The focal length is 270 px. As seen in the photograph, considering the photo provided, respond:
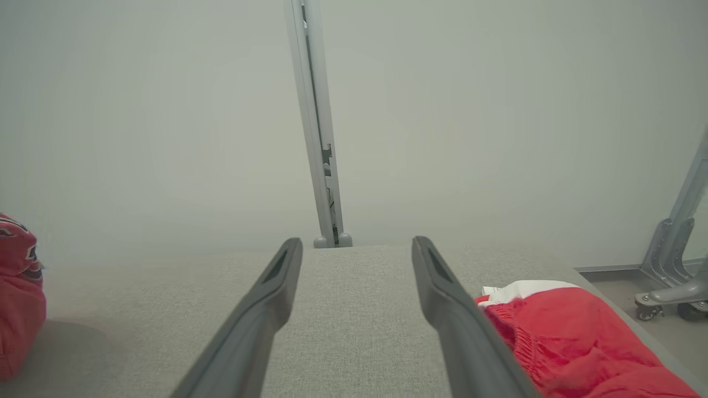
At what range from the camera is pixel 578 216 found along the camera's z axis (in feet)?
2.468

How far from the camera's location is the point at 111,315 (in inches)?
14.12

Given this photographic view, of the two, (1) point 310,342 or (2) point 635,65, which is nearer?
(1) point 310,342

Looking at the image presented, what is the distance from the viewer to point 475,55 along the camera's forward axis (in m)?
0.598

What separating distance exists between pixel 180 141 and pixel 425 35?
2.093 ft

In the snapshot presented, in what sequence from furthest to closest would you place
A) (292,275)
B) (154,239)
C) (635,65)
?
(154,239), (635,65), (292,275)

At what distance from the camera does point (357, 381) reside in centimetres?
25.0

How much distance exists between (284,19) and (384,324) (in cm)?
63.8

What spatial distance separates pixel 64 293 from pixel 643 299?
1275 millimetres

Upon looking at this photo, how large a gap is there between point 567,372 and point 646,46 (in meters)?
0.802

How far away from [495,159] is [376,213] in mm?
339

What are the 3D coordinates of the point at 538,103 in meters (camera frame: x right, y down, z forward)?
(0.441, -0.281, 0.635)

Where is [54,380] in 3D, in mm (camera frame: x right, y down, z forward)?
(-313, 168, 268)

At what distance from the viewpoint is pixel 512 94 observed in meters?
0.629

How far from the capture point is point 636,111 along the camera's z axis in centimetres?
62.4

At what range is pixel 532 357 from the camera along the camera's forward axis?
7.94 inches

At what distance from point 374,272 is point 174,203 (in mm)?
654

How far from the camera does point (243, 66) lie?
0.615 metres

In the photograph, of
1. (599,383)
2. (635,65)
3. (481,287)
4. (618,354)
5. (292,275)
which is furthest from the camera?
(635,65)

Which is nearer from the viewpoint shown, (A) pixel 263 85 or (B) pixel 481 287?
(B) pixel 481 287

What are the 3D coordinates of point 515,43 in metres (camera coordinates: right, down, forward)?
(0.359, -0.391, 0.586)

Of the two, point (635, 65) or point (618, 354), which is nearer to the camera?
point (618, 354)

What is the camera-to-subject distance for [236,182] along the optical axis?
2.411 ft
